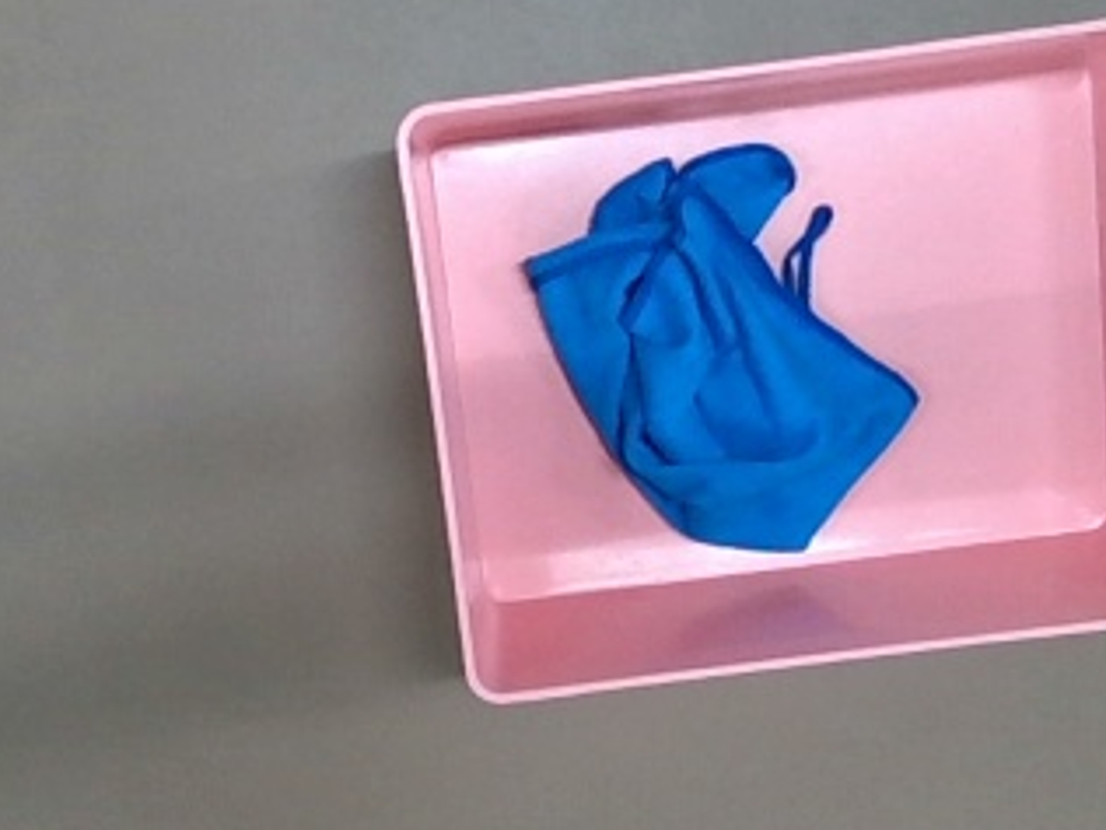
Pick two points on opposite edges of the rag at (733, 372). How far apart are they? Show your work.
True span: about 18.5 cm
Edges: (638, 169), (811, 537)
Span in pixels = sqrt((811 - 638)^2 + (537 - 169)^2) = 407 px
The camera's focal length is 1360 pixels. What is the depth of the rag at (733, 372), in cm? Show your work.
Depth = focal length * true span / span in pixels = 1360 * 18.5 / 407 = 61.8 cm
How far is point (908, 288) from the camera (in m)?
0.62
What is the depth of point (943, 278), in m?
0.62
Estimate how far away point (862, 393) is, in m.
0.61
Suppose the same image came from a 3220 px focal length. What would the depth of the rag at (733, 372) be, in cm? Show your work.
Depth = focal length * true span / span in pixels = 3220 * 18.5 / 407 = 146.4 cm
